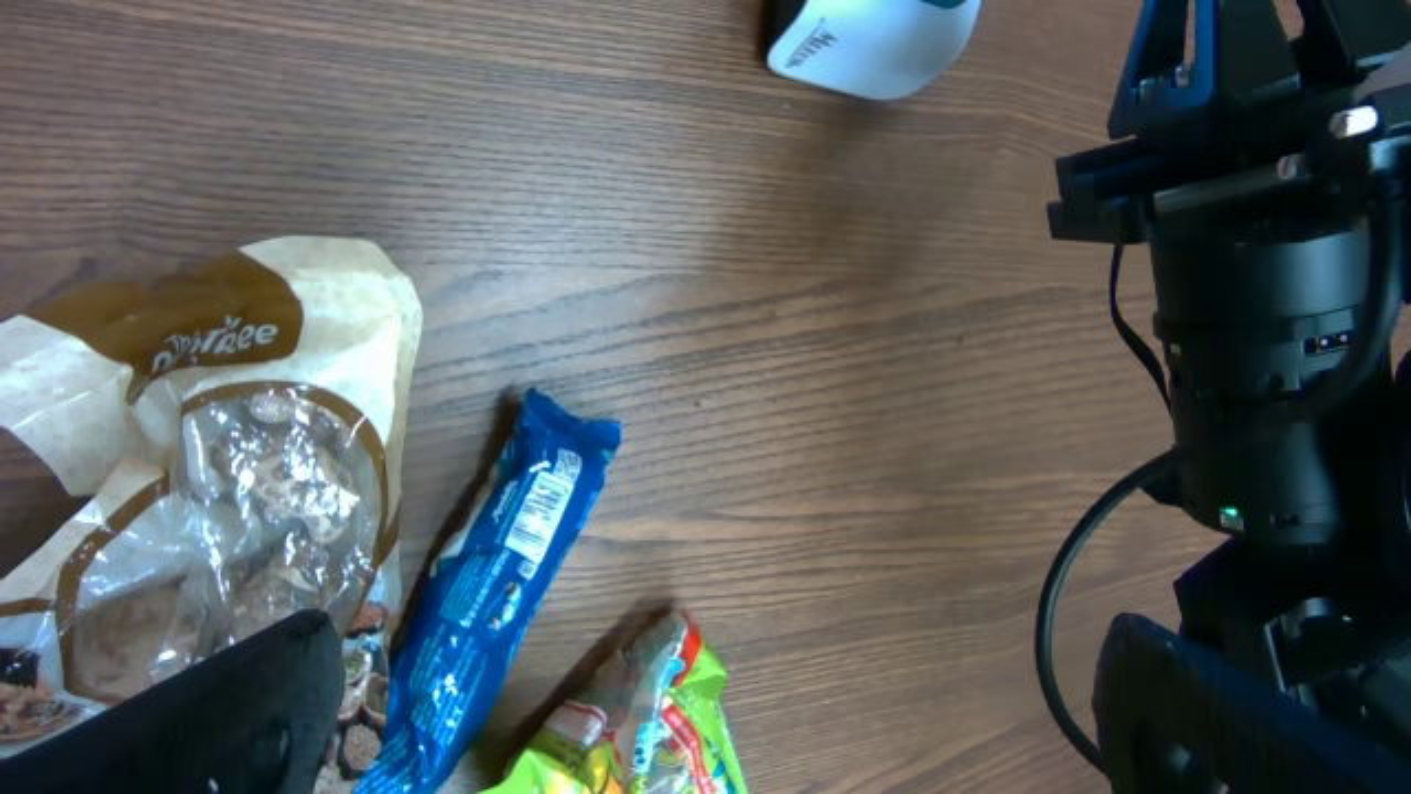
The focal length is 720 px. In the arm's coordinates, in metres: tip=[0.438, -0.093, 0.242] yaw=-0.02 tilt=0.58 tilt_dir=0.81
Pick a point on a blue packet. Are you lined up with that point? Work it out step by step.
Blue packet: at (497, 563)
Spot straight below the gripper: (483, 451)
Offset right in the image: about 0.002 m
Offset up in the image: about -0.042 m
Image right, in the arm's axes = (cos(yaw), sin(yaw)) = (cos(-0.02), sin(-0.02)) = (1.000, -0.020)
Image up, in the arm's axes = (-sin(yaw), cos(yaw)) = (0.020, 1.000)
Move = offset right * image right + offset up * image up = 0.002 * (1.000, -0.020) + (-0.042) * (0.020, 1.000) = (0.001, -0.042) m
Goal = tip + move = (0.438, -0.093) + (0.001, -0.042) = (0.439, -0.135) m
Length of the move = sqrt(0.001^2 + (-0.042)^2) = 0.042 m
Lined up (within 0.02 m)? 0.042 >= 0.02, so no
